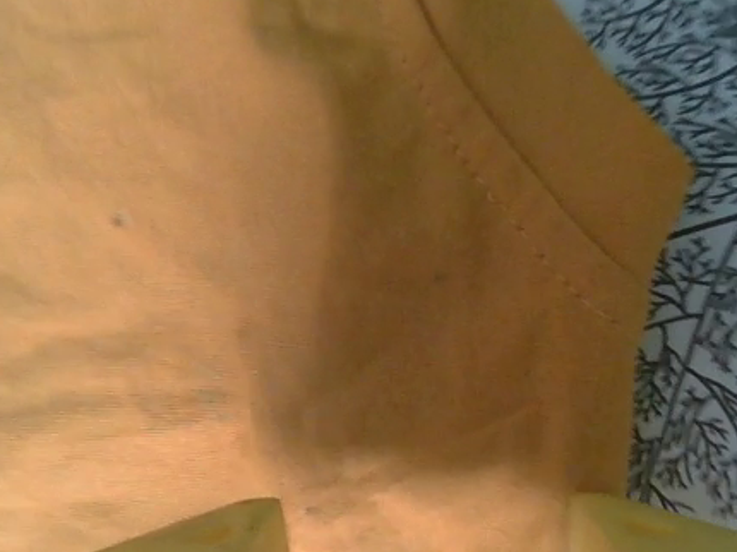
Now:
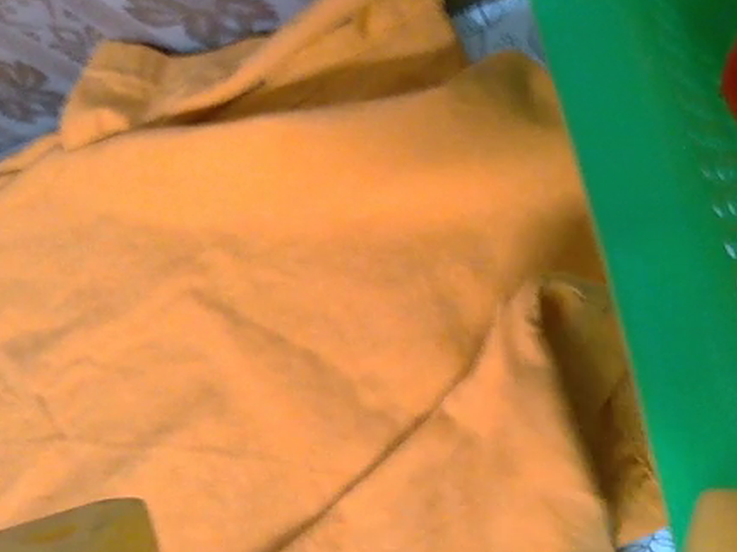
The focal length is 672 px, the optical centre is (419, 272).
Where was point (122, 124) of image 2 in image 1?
out of view
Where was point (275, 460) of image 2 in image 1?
out of view
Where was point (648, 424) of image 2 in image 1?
moved
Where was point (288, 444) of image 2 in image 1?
out of view
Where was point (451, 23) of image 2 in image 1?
out of view
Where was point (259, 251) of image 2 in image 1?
out of view
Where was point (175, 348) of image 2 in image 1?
out of view
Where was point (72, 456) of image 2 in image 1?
out of view
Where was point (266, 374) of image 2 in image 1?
out of view
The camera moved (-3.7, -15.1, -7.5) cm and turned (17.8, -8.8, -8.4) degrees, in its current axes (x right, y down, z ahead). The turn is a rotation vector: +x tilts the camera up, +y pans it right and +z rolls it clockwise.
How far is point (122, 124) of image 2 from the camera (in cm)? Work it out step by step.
Match in image 1: out of view, so can't triangulate
Estimated depth ~ 32.7 cm
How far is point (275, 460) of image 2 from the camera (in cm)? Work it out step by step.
Match in image 1: out of view, so can't triangulate
Estimated depth ~ 25.1 cm
